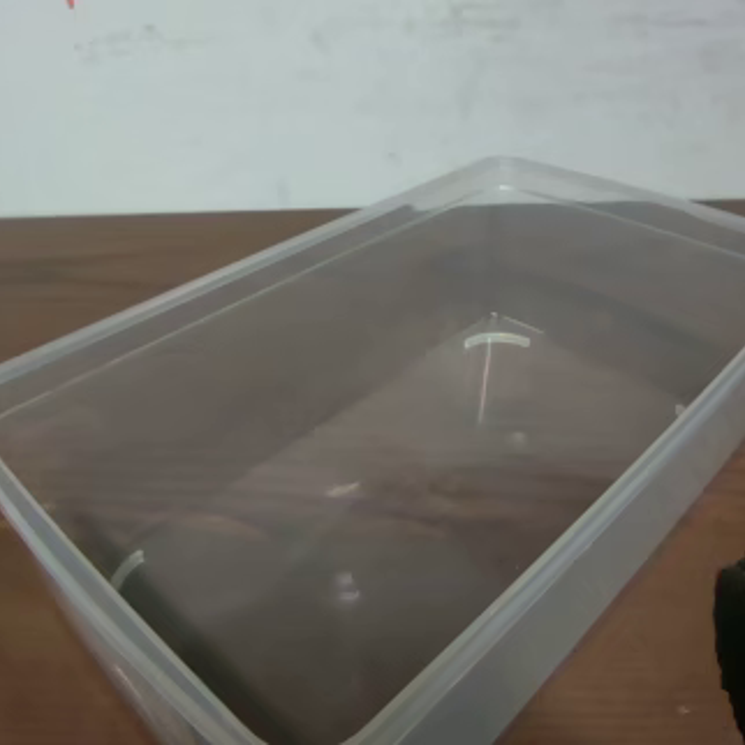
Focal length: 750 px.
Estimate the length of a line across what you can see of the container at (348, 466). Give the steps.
Physical size ≈ 21.4 cm
Edge pixels: (340, 218), (539, 684)
Apparent size = √((539 − 340)² + (684 − 218)²) = 507 px
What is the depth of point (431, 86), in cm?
56.0
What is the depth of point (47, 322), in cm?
47.6
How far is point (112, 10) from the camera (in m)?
0.534
